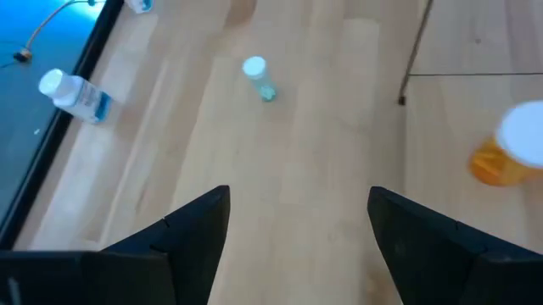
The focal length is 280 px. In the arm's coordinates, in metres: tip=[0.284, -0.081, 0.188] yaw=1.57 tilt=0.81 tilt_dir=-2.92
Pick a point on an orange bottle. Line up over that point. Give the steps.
Orange bottle: pixel (512, 157)
Where the gripper would land: (326, 251)
Offset right in the picture ≈ 0.127 m
Offset up in the picture ≈ 0.043 m
Picture right, in the arm's axes = (cos(yaw), sin(yaw)) = (cos(1.57), sin(1.57)) = (0.001, 1.000)
Picture up, in the arm's axes = (-sin(yaw), cos(yaw)) = (-1.000, 0.001)
Move = offset right · picture right + offset up · picture up = 0.127 · (0.001, 1.000) + 0.043 · (-1.000, 0.001) = (-0.043, 0.127) m
Target = tip + move = (0.284, -0.081) + (-0.043, 0.127) = (0.241, 0.046) m
Distance to move = √((-0.043)² + 0.127²) = 0.134 m
Lined up already (within 0.02 m)? 0.134 ≥ 0.02, so no
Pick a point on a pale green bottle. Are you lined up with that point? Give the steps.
Pale green bottle: pixel (260, 78)
Where the gripper would land: (326, 251)
Offset right in the picture ≈ -0.058 m
Offset up in the picture ≈ 0.185 m
Picture right, in the arm's axes = (cos(yaw), sin(yaw)) = (cos(1.57), sin(1.57)) = (0.001, 1.000)
Picture up, in the arm's axes = (-sin(yaw), cos(yaw)) = (-1.000, 0.001)
Move = offset right · picture right + offset up · picture up = -0.058 · (0.001, 1.000) + 0.185 · (-1.000, 0.001) = (-0.185, -0.058) m
Target = tip + move = (0.284, -0.081) + (-0.185, -0.058) = (0.099, -0.139) m
Distance to move = √((-0.185)² + (-0.058)²) = 0.194 m
Lined up (within 0.02 m)? 0.194 ≥ 0.02, so no
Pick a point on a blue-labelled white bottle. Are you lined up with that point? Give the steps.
Blue-labelled white bottle: pixel (75, 92)
Where the gripper would land: (326, 251)
Offset right in the picture ≈ -0.333 m
Offset up in the picture ≈ 0.216 m
Picture right, in the arm's axes = (cos(yaw), sin(yaw)) = (cos(1.57), sin(1.57)) = (0.001, 1.000)
Picture up, in the arm's axes = (-sin(yaw), cos(yaw)) = (-1.000, 0.001)
Move = offset right · picture right + offset up · picture up = -0.333 · (0.001, 1.000) + 0.216 · (-1.000, 0.001) = (-0.216, -0.333) m
Target = tip + move = (0.284, -0.081) + (-0.216, -0.333) = (0.068, -0.414) m
Distance to move = √((-0.216)² + (-0.333)²) = 0.397 m
Lined up (within 0.02 m)? 0.397 ≥ 0.02, so no
